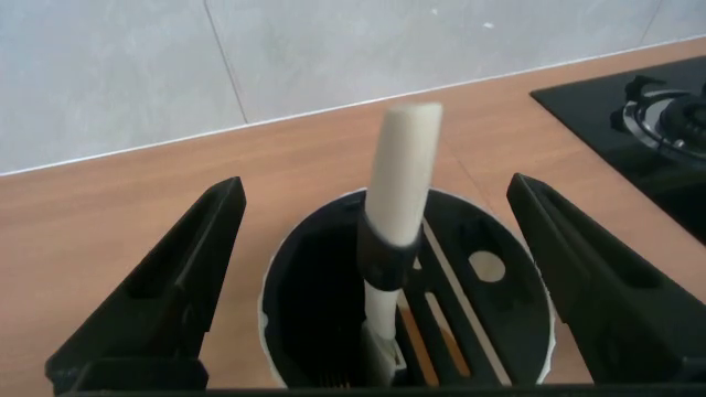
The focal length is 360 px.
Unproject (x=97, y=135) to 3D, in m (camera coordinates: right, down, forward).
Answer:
(-0.446, -0.117, 0.625)

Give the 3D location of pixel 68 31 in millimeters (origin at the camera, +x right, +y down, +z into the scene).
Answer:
(-404, -243, 508)

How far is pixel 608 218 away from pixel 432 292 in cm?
41.6

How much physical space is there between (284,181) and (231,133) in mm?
174

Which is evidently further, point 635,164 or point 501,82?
point 501,82

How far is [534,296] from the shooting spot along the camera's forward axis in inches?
7.03

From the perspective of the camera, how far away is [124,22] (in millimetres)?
517

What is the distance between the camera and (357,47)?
633mm

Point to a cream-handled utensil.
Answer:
(403,165)

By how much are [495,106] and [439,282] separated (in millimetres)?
586

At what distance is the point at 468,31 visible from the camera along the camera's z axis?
26.27 inches

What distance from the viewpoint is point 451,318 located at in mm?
173

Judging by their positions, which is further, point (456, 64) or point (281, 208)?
point (456, 64)

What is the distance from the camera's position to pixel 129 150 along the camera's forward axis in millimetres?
620

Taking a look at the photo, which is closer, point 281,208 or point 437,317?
point 437,317

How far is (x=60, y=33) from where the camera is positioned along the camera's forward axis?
50.8 cm

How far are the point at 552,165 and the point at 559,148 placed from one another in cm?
5.3

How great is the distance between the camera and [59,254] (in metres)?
0.464
